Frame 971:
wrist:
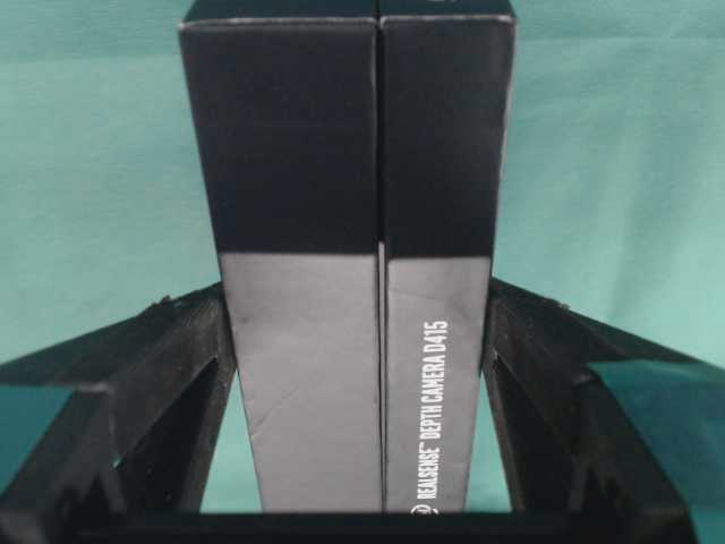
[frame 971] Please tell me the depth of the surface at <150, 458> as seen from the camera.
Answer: about 0.128m
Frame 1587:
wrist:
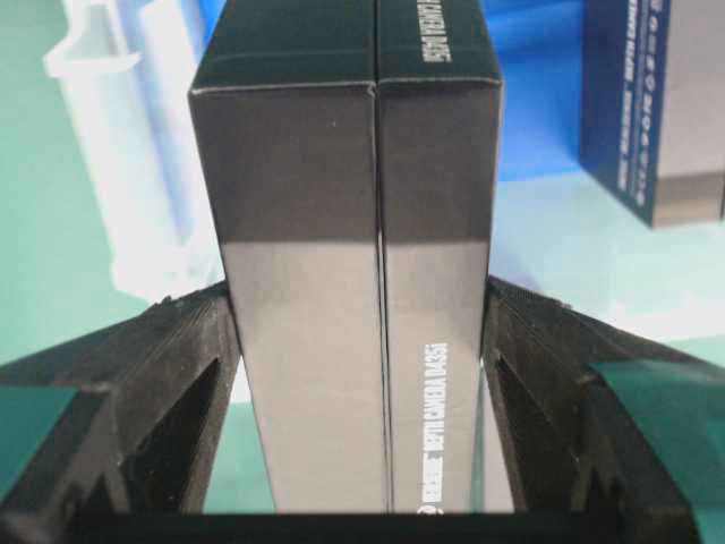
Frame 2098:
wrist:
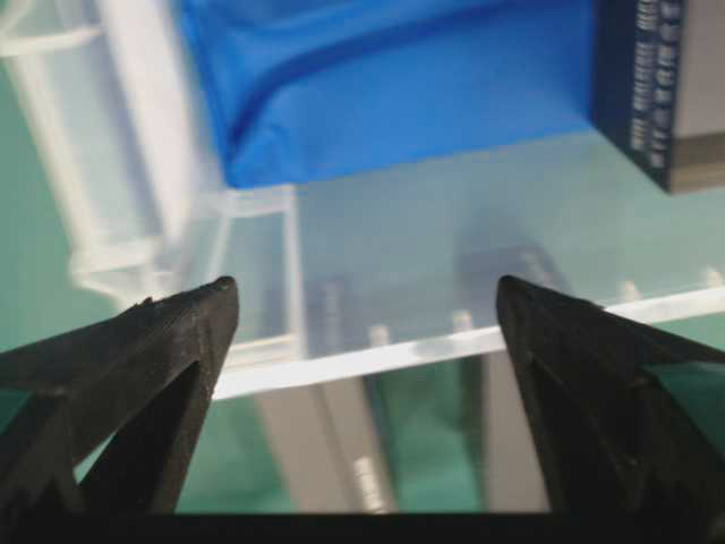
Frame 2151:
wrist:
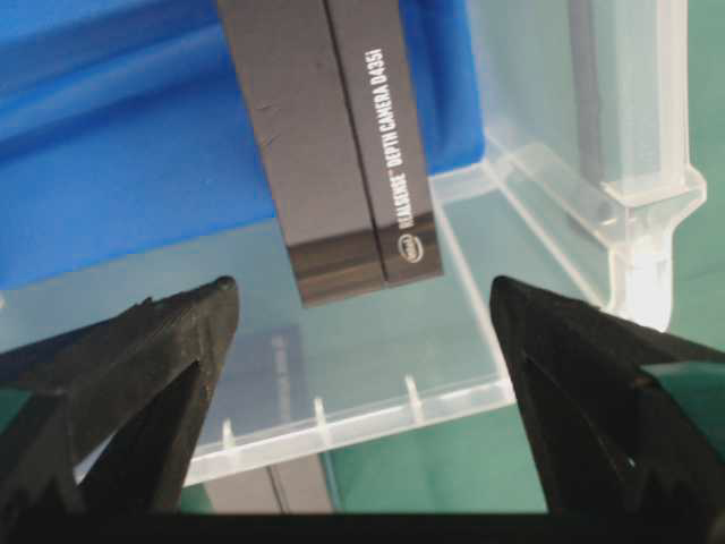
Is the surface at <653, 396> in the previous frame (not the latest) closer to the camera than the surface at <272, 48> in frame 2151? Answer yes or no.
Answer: yes
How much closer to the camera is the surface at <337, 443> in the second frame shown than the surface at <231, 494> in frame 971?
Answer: 0.149m
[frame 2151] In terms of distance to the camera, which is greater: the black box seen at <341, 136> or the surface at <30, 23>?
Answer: the surface at <30, 23>
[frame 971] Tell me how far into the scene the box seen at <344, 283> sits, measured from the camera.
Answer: about 0.139m
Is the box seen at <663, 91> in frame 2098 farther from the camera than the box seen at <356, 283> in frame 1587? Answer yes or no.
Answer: yes
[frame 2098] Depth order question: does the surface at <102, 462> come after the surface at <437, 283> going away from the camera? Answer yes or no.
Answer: no
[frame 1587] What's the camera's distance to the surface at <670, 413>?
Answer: about 0.090m
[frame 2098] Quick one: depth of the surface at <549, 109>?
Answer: about 0.357m
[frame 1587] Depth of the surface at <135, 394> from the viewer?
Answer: about 0.103m
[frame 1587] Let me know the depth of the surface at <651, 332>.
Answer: about 0.276m
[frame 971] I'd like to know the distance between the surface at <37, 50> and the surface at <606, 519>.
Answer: about 0.204m
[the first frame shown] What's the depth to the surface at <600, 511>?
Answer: about 0.099m
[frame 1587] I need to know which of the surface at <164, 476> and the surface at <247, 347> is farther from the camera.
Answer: the surface at <247, 347>
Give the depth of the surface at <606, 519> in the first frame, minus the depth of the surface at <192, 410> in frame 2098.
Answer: -0.047m
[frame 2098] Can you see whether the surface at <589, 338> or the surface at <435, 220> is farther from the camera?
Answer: the surface at <435, 220>
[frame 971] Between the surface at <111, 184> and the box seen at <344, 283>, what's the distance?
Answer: about 0.133m
